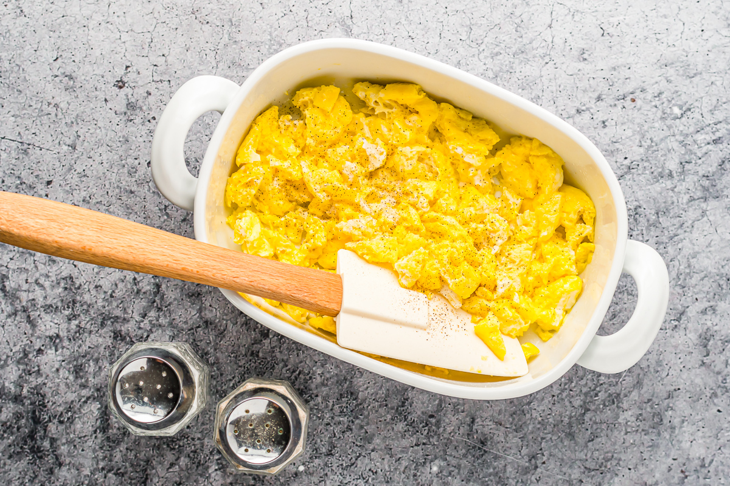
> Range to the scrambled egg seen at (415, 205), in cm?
Looks like 32.4 cm.
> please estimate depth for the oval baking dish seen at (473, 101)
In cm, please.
I'd say 31.9 cm.
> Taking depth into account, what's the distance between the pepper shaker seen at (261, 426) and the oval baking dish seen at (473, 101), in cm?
roughly 18.5 cm
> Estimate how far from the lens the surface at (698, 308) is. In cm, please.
Approximately 35.6 cm.
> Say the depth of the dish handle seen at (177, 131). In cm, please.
It's 28.9 cm away.
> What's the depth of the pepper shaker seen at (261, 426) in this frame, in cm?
Around 32.1 cm.
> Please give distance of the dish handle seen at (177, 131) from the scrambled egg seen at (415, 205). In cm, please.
About 11.4 cm, straight-line.
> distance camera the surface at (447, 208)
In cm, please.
Depth: 32.4 cm.
